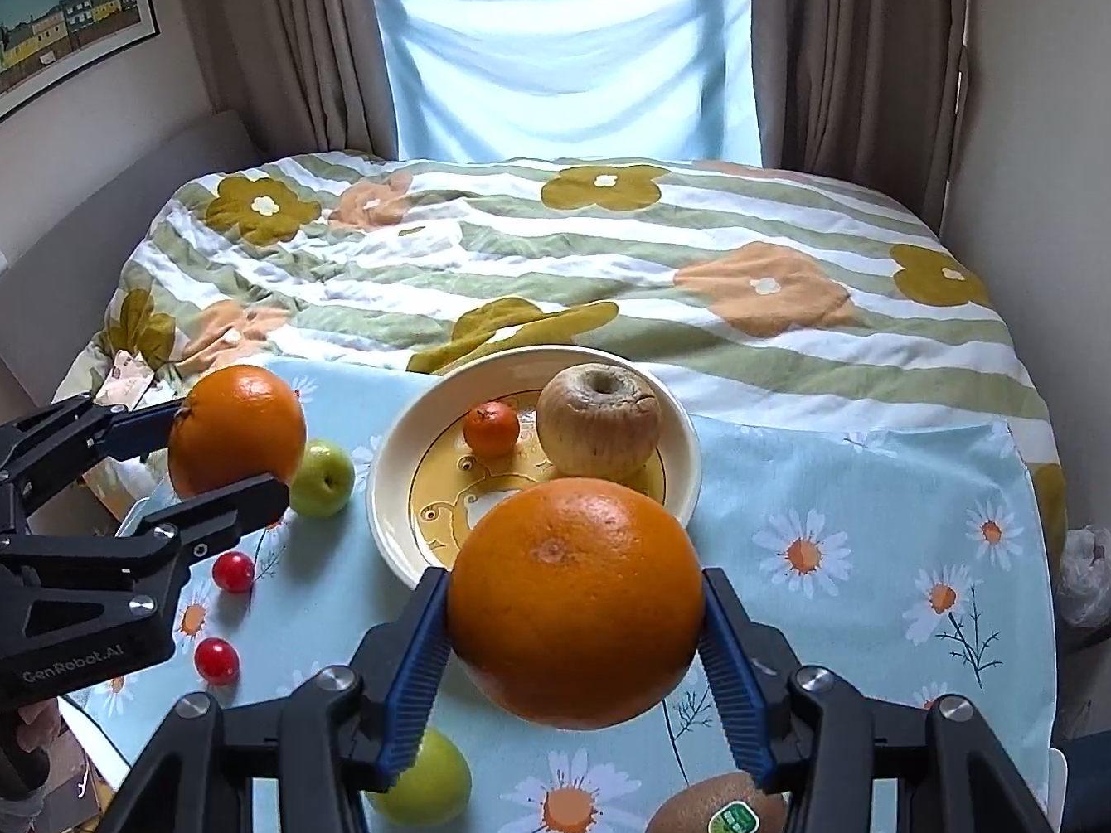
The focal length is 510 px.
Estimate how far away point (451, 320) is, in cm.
77.5
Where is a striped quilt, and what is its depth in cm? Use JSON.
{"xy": [783, 298], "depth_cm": 70.7}
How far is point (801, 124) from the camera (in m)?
1.06
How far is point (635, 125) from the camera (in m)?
1.27
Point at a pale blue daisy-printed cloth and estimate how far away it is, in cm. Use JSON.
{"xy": [894, 553], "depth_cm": 26.7}
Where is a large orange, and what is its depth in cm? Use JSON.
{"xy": [576, 583], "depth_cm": 9.3}
